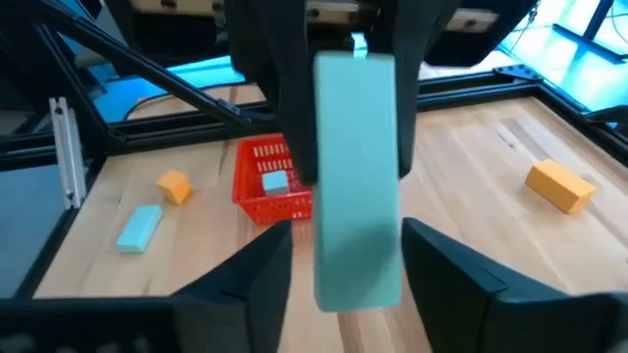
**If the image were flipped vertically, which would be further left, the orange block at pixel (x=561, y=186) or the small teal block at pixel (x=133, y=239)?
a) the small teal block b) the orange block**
a

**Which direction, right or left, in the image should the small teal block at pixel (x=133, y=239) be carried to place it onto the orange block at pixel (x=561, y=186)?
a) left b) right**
b

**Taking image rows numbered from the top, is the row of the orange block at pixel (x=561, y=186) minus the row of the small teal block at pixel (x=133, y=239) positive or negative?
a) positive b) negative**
b

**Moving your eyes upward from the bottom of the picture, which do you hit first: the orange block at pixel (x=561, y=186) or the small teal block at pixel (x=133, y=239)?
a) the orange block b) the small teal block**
b

